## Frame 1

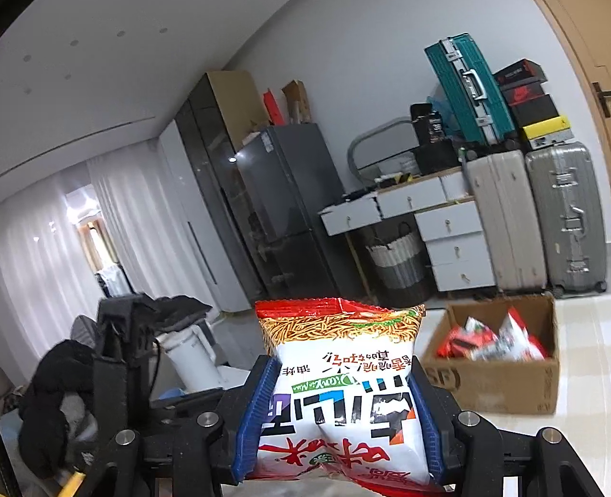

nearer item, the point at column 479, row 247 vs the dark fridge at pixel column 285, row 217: point at column 479, row 247
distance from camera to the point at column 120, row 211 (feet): 11
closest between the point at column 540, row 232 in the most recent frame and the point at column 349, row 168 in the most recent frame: point at column 540, row 232 in the most recent frame
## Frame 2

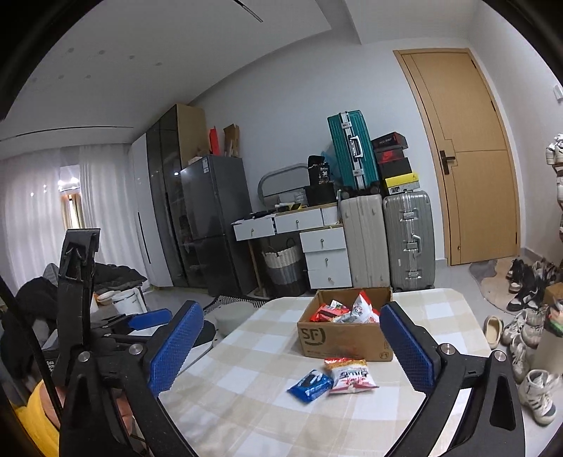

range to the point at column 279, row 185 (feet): 8
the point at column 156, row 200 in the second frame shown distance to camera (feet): 9
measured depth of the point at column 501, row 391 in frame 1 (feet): 1
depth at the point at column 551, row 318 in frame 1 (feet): 1
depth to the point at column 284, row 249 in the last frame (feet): 7
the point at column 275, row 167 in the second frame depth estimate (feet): 8
